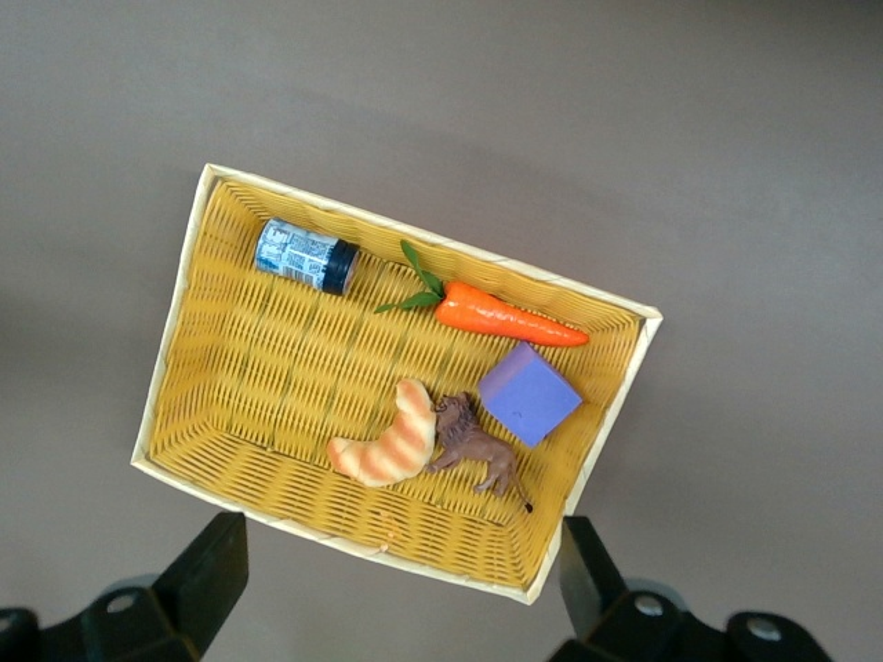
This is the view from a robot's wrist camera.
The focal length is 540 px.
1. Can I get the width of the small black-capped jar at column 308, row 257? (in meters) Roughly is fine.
That'd be about 0.04 m.
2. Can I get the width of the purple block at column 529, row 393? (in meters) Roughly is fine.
That'd be about 0.08 m.
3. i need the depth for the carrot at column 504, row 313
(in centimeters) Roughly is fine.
47 cm from the camera.
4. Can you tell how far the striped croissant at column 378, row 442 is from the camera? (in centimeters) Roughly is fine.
About 50 cm from the camera.
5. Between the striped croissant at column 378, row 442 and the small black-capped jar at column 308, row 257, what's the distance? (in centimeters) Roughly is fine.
Straight line: 18 cm.
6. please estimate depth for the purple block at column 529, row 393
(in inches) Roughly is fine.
The camera is 18 in from the purple block at column 529, row 393.
